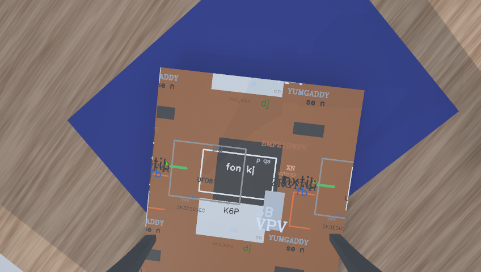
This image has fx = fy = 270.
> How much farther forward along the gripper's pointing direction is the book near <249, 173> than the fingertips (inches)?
1.9 inches ahead.
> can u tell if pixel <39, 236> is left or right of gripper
Looks like left.
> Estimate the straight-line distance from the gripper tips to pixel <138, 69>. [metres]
Roughly 0.168 metres.
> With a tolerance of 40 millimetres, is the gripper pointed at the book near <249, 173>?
yes
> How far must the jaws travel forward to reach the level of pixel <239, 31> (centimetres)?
8.2 centimetres from the fingertips.
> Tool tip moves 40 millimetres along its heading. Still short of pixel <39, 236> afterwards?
yes
